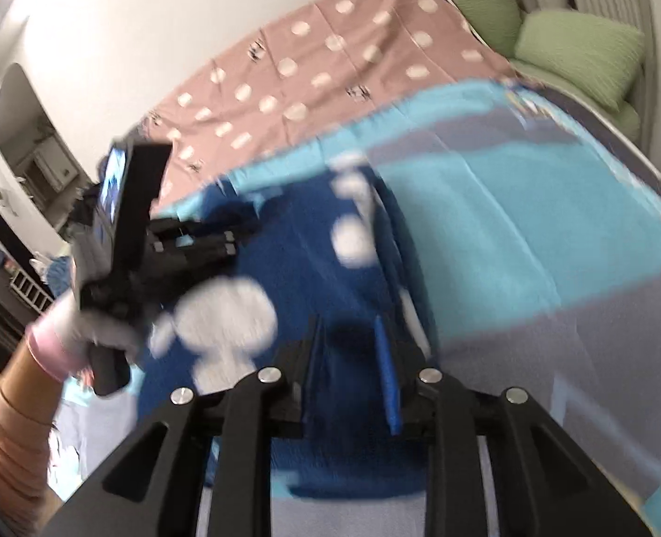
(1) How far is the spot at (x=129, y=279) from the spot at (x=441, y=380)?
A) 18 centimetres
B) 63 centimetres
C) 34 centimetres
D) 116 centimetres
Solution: A
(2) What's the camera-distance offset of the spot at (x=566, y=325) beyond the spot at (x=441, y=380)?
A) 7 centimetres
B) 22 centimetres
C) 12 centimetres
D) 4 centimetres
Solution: A
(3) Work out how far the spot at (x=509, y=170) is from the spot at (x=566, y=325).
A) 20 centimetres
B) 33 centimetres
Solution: A
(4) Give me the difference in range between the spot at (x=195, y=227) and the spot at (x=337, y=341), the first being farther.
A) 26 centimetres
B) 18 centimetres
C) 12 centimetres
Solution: C
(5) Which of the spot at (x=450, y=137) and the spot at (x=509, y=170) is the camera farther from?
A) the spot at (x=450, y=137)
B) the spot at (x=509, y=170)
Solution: A
